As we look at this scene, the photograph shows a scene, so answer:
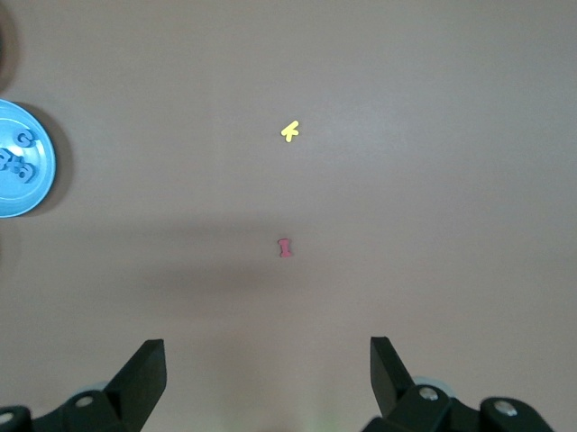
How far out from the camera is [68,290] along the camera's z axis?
64.1cm

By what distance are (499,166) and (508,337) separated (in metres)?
0.321

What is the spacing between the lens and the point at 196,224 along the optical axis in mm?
618

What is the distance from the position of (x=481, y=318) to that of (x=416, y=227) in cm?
21.6

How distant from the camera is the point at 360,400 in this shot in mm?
668

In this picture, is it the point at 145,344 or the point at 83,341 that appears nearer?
the point at 145,344

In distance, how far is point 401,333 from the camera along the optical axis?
64.6 centimetres

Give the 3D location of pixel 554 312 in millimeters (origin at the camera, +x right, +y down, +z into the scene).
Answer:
(485, 176, 636)

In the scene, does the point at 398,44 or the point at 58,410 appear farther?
the point at 398,44

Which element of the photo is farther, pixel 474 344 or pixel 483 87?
pixel 474 344

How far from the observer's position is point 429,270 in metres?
0.626

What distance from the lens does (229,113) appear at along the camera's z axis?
588 mm

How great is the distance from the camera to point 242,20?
1.857ft

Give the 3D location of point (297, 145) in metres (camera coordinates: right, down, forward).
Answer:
(0.011, -0.123, 0.596)

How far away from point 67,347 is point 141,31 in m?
0.591

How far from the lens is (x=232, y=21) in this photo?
56.6 cm

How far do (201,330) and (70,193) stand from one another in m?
0.340
